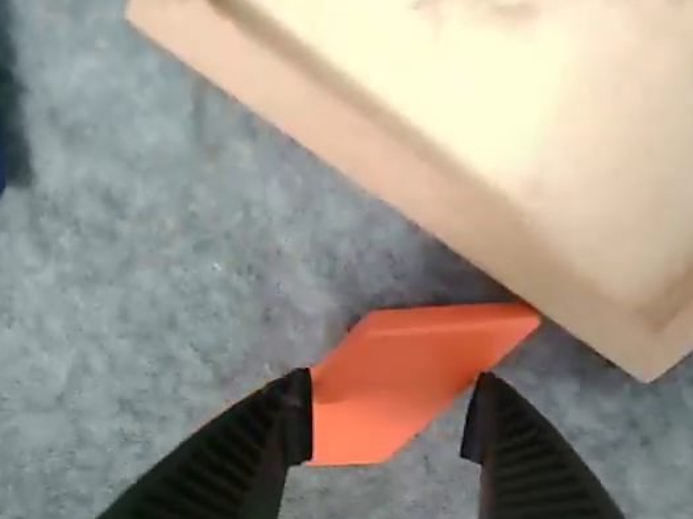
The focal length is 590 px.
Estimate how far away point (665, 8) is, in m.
0.097
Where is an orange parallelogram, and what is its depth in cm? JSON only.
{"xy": [413, 373], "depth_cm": 12.1}
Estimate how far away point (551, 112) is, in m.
0.105
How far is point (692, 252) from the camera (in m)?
0.116
